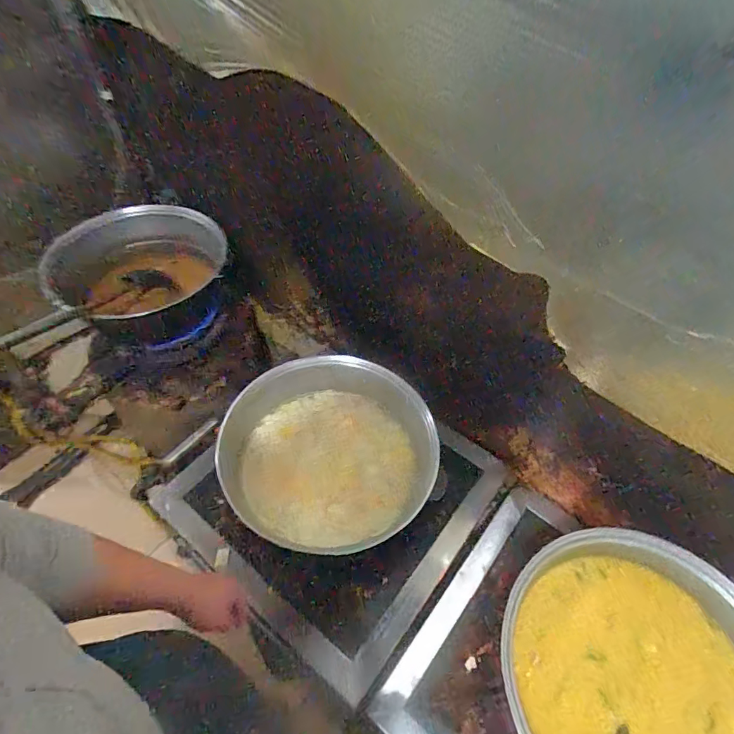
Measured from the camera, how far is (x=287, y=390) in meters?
1.05

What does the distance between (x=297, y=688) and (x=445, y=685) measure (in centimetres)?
28.7

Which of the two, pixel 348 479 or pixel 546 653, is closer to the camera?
pixel 546 653

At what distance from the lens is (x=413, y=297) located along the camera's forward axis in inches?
34.71

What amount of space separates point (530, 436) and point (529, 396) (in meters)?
0.10

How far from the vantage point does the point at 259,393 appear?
1049 mm

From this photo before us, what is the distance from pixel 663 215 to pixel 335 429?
73.1cm

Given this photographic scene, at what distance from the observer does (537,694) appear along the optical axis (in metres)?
0.73

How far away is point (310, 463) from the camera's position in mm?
1028

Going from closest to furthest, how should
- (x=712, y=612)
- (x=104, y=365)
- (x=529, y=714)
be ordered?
(x=529, y=714) < (x=712, y=612) < (x=104, y=365)

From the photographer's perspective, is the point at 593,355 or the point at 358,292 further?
the point at 358,292

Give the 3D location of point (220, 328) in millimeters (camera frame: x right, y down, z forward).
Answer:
(-352, -92, 1088)

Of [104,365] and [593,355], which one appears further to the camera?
[104,365]

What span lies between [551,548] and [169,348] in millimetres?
959

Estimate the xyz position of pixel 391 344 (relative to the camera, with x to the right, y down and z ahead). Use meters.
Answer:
(0.052, -0.049, 0.988)

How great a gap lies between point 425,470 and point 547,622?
343 mm

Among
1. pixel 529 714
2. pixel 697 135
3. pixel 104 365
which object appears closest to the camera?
pixel 697 135

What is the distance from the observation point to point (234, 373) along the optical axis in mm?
1189

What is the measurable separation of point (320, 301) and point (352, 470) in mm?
382

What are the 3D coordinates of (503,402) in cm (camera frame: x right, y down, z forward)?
(30.9, 8.1, 103.1)

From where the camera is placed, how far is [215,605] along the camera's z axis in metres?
0.65

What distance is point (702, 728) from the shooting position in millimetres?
726

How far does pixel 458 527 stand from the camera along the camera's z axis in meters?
1.06
